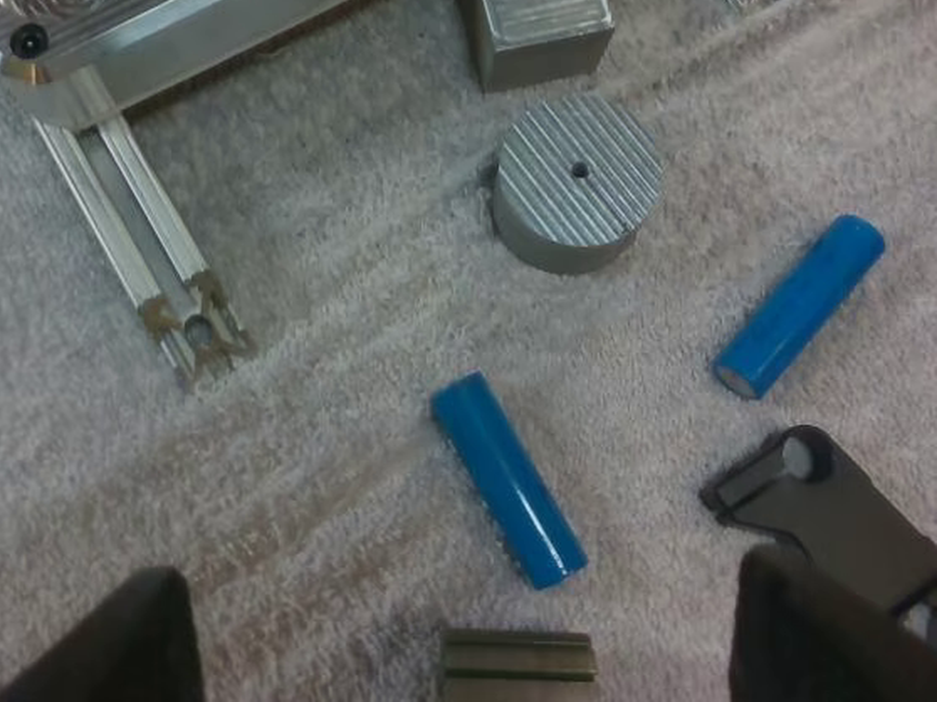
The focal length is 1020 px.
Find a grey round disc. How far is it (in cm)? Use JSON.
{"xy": [576, 188], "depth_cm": 30.8}
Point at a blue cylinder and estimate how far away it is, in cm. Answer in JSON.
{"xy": [833, 266], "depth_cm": 31.7}
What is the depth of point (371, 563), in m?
0.31
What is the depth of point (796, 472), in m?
0.31
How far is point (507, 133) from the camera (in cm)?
31.1
